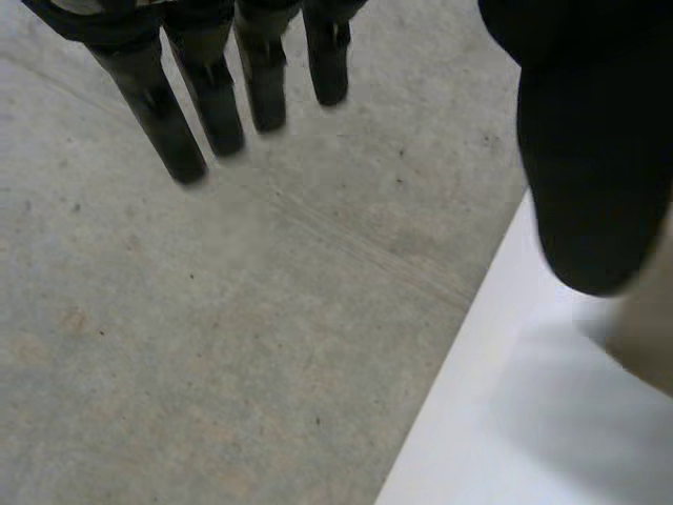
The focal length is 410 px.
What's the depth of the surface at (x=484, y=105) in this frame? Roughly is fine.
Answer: 56 cm
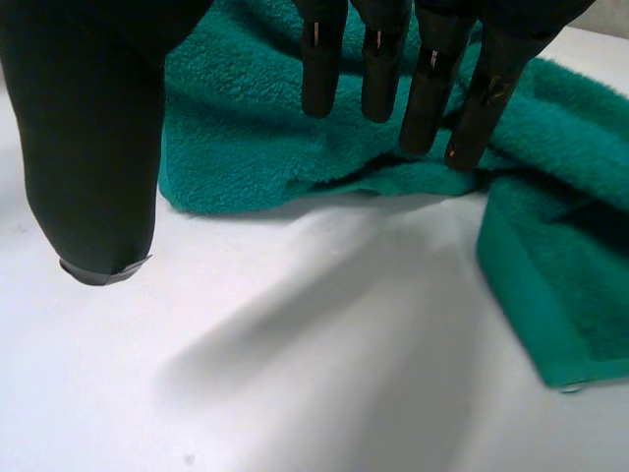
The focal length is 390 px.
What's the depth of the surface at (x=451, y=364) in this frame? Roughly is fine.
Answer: 20 cm
